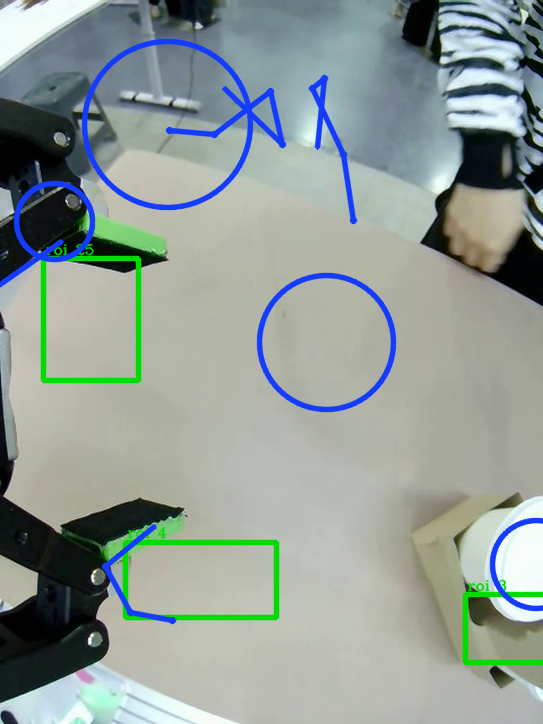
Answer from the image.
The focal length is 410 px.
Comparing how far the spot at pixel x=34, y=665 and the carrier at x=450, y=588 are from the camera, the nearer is the spot at pixel x=34, y=665.
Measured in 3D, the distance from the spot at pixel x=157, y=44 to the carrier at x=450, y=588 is 3.170 meters.
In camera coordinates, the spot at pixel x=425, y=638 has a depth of 0.335 meters.
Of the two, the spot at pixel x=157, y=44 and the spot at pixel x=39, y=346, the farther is the spot at pixel x=157, y=44.
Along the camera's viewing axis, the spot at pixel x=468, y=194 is 0.406 meters out.
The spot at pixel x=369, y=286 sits 0.473 meters from the camera.
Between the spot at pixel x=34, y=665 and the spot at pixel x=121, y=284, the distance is 0.446 meters.
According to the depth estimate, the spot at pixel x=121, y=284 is 0.463 meters from the camera.
